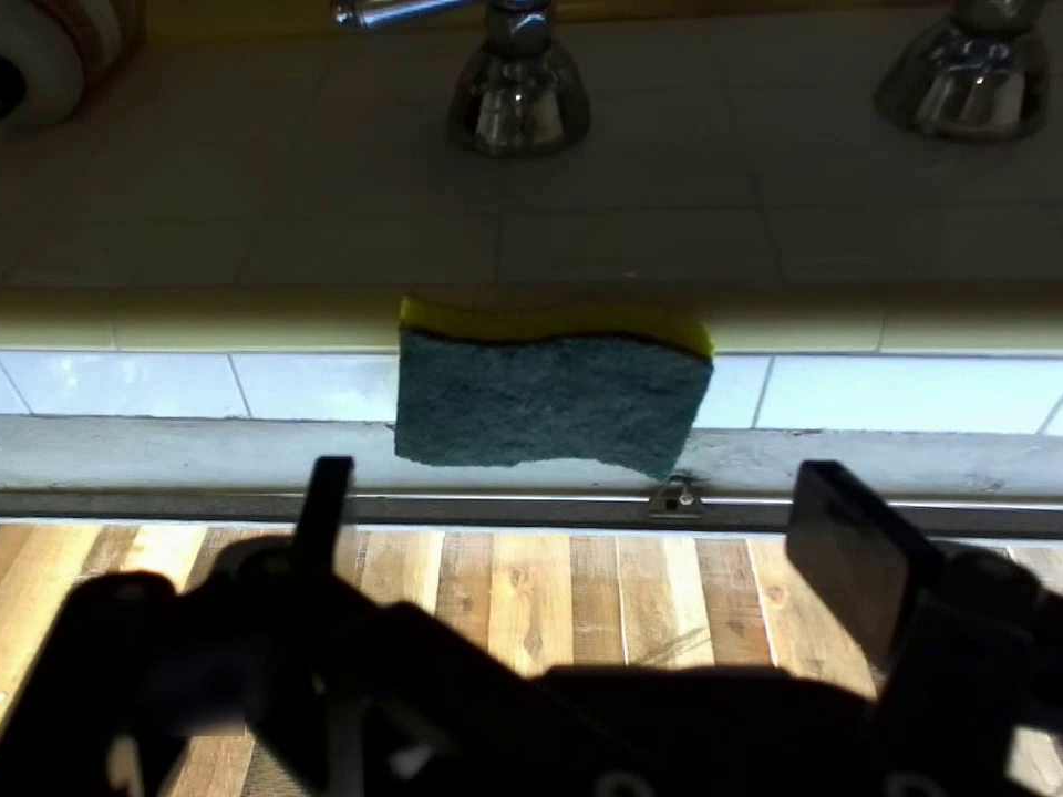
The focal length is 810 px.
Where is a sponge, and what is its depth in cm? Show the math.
Pixel: (565, 383)
Edge pixels: (400, 377), (703, 395)
Apparent size = sqrt((703 - 400)^2 + (395 - 377)^2) = 304 px
True size ≈ 11.4 cm
Depth = focal length * true size / apparent size = 810 * 11.4 / 304 = 30.4 cm
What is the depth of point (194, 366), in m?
0.348
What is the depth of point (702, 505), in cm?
43.3
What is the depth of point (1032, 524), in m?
0.406
